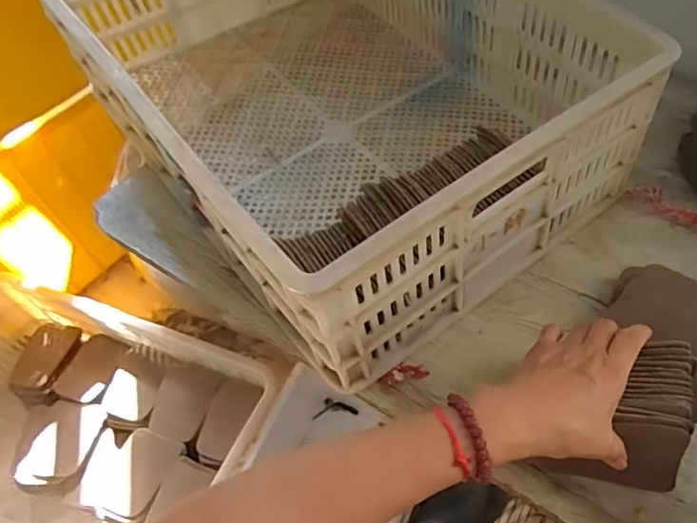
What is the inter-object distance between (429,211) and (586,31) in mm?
321

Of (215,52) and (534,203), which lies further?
(215,52)

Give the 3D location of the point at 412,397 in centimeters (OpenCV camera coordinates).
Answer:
(6.1, 12.6, 51.8)

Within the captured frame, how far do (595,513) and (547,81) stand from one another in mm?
484

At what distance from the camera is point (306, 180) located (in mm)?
713

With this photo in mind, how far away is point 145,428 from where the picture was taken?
1049 mm

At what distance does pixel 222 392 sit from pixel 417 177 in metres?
0.630

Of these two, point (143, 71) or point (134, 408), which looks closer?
point (143, 71)

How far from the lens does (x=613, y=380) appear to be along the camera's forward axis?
37.8 centimetres

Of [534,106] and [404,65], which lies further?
[404,65]

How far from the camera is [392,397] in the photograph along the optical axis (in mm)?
525

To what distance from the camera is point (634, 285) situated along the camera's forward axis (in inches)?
19.63

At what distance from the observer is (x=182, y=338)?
110.3cm

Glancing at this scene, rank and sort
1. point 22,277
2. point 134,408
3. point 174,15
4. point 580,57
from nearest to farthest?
1. point 580,57
2. point 174,15
3. point 134,408
4. point 22,277

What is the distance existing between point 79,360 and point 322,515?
1015 millimetres

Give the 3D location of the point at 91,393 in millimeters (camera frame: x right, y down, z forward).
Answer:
(-463, 250, 1151)

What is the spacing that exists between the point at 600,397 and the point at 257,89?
63.7cm

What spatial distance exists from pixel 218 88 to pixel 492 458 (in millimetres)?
676

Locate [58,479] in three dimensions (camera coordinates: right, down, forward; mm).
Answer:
(-489, 383, 1073)

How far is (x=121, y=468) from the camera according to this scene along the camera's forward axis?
1.087 meters

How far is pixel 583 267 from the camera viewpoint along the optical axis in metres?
0.576

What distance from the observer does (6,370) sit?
4.406 ft

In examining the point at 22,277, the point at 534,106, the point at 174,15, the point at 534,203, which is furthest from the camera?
the point at 22,277
